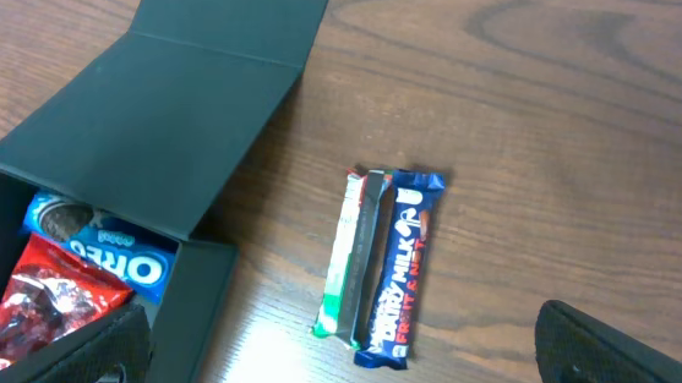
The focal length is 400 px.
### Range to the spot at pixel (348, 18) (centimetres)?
35.5 centimeters.

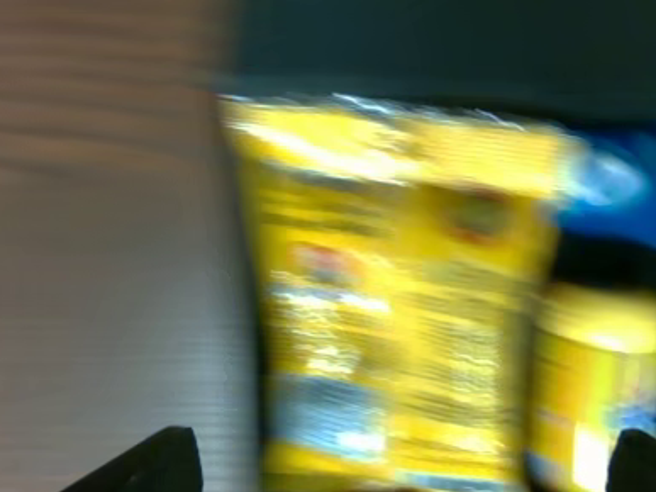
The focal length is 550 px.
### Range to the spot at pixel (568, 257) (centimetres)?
25.1 centimeters.

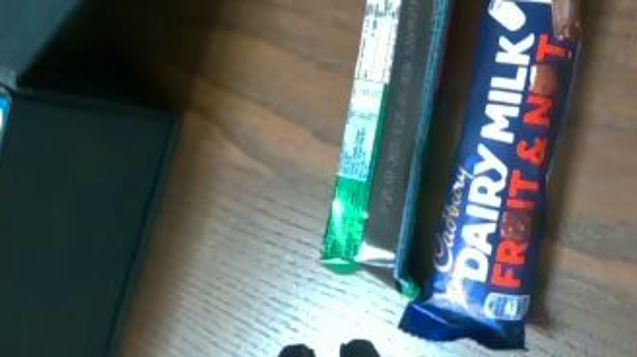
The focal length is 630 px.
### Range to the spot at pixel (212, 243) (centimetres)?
27.0 centimeters.

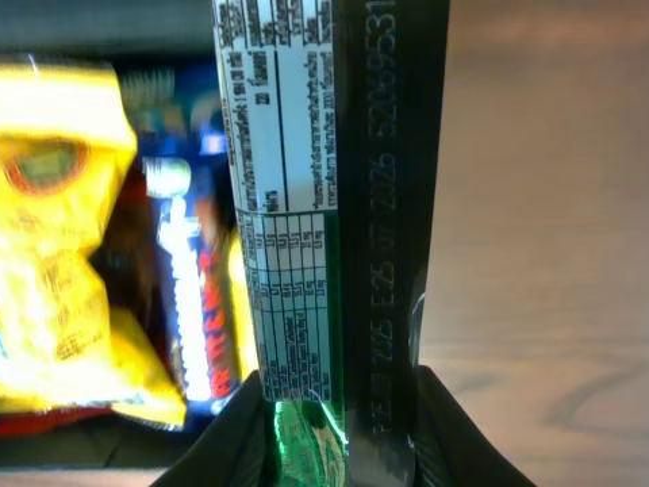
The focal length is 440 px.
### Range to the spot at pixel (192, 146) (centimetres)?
17.2 centimeters.

